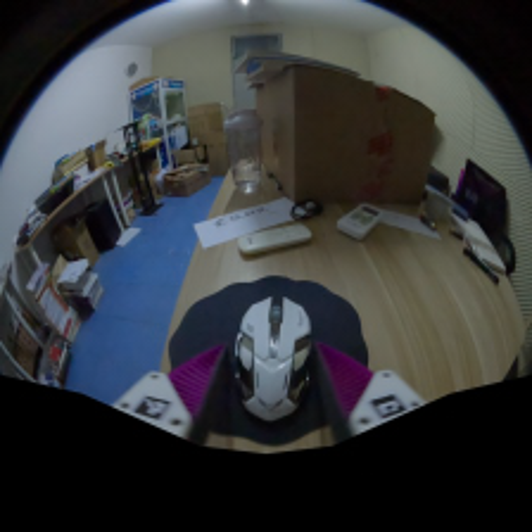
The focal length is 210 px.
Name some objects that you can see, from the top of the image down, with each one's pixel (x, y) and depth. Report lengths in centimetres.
- large cardboard box: [203, 119], 237.2 cm
- clear plastic bottle: [243, 127], 38.9 cm
- large cardboard box: [326, 134], 33.3 cm
- large cardboard box: [217, 155], 268.7 cm
- large cardboard box: [191, 179], 226.2 cm
- white paper sheet: [252, 219], 40.1 cm
- white handheld device: [359, 222], 35.5 cm
- white paper sheet: [412, 224], 38.5 cm
- white power strip: [283, 236], 33.4 cm
- black mouse pad: [214, 319], 23.5 cm

